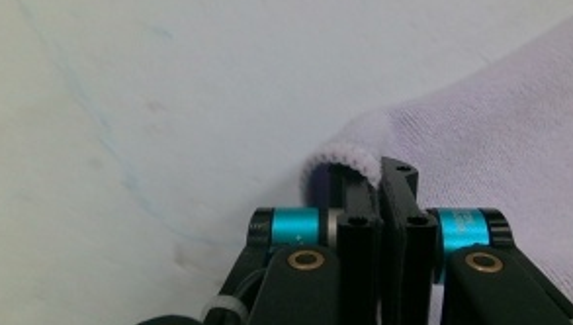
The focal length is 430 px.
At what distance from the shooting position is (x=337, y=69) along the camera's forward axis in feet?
0.511

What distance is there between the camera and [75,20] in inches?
6.61

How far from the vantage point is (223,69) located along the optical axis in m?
0.156

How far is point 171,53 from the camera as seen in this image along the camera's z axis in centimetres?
15.9

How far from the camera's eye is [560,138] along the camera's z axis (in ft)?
0.429

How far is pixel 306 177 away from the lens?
0.365ft

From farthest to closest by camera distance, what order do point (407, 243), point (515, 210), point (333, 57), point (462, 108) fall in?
1. point (333, 57)
2. point (462, 108)
3. point (515, 210)
4. point (407, 243)

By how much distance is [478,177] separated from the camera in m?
0.118

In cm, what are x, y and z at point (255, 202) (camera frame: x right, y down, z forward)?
(-0.9, 1.2, 12.8)

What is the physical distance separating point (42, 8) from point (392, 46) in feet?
0.440

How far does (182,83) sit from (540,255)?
12.3cm

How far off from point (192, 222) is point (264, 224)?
0.048m

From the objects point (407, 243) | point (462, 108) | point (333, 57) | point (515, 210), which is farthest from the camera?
point (333, 57)

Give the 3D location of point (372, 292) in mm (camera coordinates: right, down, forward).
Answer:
(17, 25, 79)

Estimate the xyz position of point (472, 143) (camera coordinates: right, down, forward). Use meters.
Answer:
(0.057, -0.006, 0.125)

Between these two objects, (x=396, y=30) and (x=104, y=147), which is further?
(x=396, y=30)

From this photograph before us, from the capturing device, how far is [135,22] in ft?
0.550

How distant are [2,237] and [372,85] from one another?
4.83 inches

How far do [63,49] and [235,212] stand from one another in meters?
0.091

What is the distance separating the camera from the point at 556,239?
106 mm

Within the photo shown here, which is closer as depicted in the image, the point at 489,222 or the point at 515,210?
the point at 489,222

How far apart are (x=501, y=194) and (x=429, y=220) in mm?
51

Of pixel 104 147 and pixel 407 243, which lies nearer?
pixel 407 243
